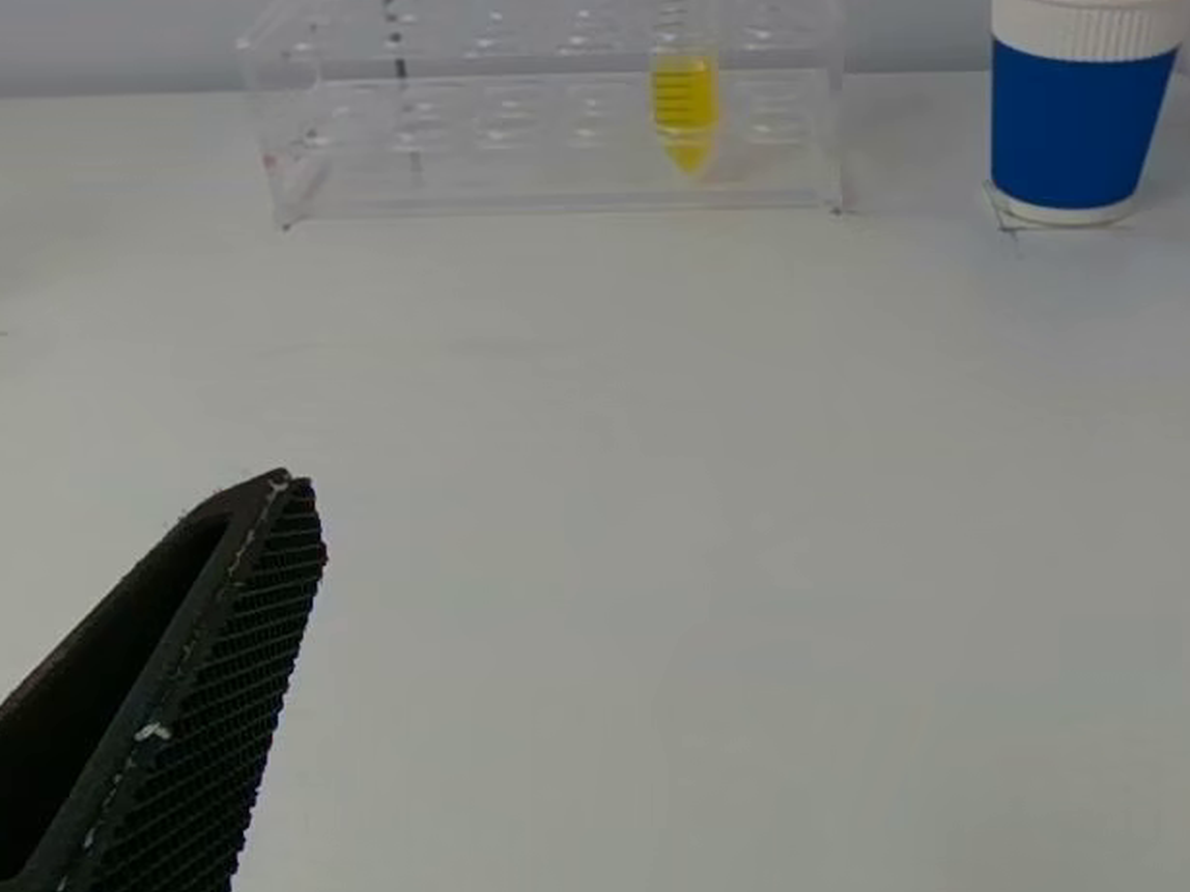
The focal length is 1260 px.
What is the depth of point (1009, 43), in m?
0.467
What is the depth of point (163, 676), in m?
0.093
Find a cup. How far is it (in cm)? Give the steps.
Position in the image: (1086, 49)
Opposite edges: (991, 83), (1165, 83)
Size in pixels = 1165 - 991 = 174 px
Real size: about 6.3 cm
Distance from the camera = focal length * real size / size in pixels = 1260 * 6.3 / 174 = 45.6 cm
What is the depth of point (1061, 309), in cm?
44.5
